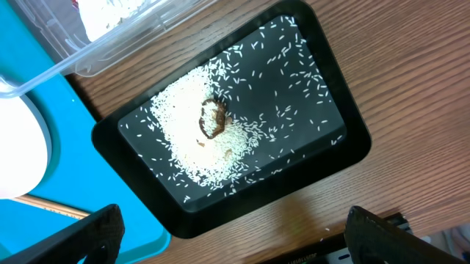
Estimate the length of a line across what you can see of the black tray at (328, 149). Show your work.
Actual size ≈ 19.4 cm
Edge pixels: (194, 58), (263, 204)
Apparent size = √((263 − 194)² + (204 − 58)²) = 161 px
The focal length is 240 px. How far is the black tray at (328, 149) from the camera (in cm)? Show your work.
Distance = focal length × actual size ÷ apparent size = 240 × 19.4 ÷ 161 = 28.9 cm
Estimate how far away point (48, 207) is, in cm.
35.2
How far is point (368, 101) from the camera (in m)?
0.278
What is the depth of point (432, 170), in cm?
30.6
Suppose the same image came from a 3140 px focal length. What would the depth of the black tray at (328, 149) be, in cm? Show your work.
Distance = focal length × actual size ÷ apparent size = 3140 × 19.4 ÷ 161 = 378.4 cm
